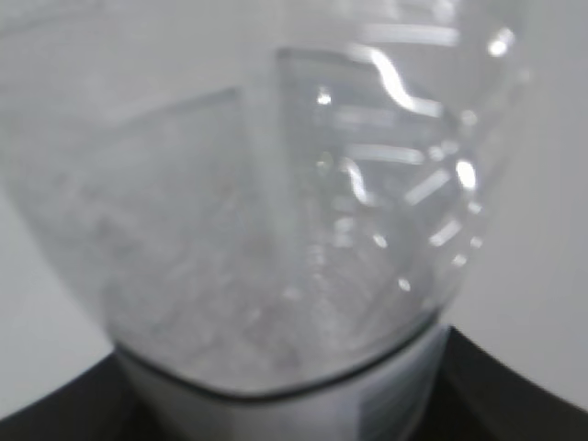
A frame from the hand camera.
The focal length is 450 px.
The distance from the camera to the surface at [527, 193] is 28.7 centimetres.
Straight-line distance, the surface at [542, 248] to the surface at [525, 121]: 9.9 centimetres.
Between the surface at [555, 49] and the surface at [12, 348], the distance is 42.4 centimetres.
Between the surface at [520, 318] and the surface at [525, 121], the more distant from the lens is the surface at [525, 121].
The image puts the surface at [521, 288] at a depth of 25.8 centimetres.
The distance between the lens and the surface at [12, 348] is 25.8 centimetres.
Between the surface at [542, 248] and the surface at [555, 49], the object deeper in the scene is the surface at [555, 49].
